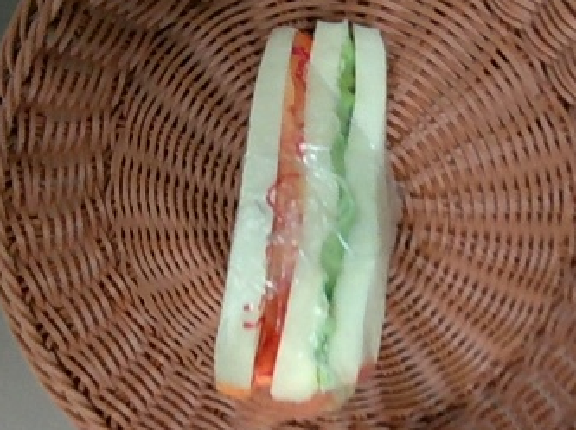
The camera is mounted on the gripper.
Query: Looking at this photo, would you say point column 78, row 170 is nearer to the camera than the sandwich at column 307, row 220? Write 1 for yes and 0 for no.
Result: 0
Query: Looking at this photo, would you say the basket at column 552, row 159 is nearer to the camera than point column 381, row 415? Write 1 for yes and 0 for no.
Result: 1
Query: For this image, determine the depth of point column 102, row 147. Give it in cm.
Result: 32.3 centimetres.
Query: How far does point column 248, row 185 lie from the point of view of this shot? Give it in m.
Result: 0.237 metres.
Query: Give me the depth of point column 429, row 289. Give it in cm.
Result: 30.0 centimetres.
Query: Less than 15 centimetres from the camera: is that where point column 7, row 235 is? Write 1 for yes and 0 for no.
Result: 0
